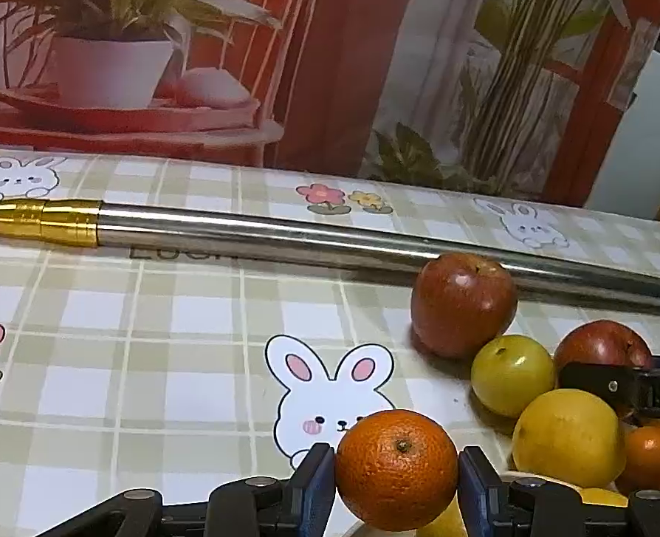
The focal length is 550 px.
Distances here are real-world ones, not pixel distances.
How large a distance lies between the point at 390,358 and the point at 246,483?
222mm

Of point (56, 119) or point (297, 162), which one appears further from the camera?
point (297, 162)

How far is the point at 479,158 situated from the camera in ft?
2.473

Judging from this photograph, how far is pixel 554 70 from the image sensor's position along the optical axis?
685mm

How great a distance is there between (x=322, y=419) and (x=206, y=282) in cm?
12.1

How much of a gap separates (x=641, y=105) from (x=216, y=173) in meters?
0.908

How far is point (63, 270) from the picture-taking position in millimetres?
322

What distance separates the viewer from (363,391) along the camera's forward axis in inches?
11.63

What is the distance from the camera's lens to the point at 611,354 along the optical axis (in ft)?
0.909

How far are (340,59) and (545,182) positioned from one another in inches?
14.65

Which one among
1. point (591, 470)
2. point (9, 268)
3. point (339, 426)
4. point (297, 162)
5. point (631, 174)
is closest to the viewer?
point (591, 470)

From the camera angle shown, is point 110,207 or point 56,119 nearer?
point 110,207

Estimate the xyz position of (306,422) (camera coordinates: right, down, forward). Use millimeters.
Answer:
(-12, 77, 270)

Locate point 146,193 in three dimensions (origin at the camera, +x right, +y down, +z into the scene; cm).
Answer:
(-14.5, -6.1, 41.8)

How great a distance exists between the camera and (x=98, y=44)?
54.7cm

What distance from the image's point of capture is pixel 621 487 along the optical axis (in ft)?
0.868

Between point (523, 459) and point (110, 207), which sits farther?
point (110, 207)

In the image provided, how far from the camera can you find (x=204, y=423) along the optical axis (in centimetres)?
25.6

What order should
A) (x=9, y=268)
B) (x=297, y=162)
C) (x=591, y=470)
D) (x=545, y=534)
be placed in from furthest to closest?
(x=297, y=162)
(x=9, y=268)
(x=591, y=470)
(x=545, y=534)

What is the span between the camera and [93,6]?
51.8 cm

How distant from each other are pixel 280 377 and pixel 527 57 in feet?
1.914

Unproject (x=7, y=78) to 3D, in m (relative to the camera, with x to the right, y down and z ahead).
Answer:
(-0.379, -0.227, 0.535)

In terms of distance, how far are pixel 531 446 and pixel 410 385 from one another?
0.084 metres
